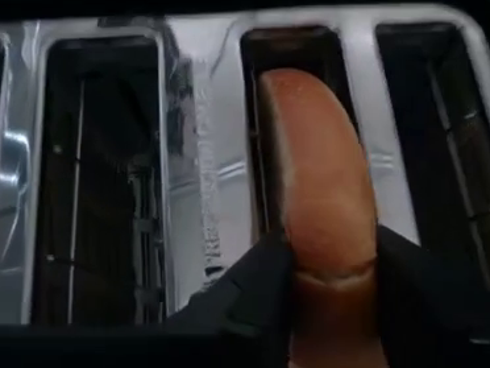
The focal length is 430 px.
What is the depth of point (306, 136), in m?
0.106
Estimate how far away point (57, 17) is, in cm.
13.0
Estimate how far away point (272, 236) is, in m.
0.097
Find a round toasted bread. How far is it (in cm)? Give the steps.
Location: (322, 197)
Edges: (287, 241), (375, 232)
Size in the image = √((375 - 287)² + (241 - 232)²) = 88 px
Actual size ≈ 2.0 cm
Distance = focal length × actual size / size in the image = 430 × 2.0 / 88 = 9.8 cm
